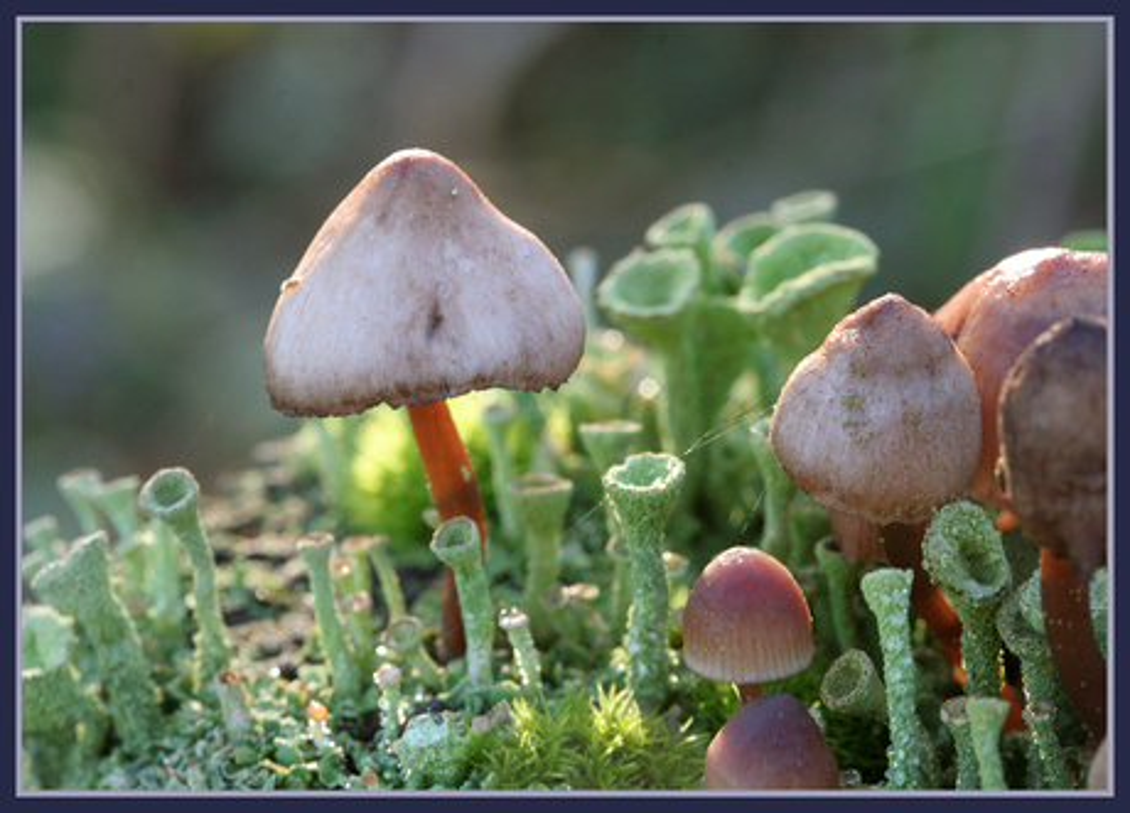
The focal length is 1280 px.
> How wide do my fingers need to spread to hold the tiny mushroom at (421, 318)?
About 18 millimetres.
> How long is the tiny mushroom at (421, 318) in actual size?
About 30 millimetres.
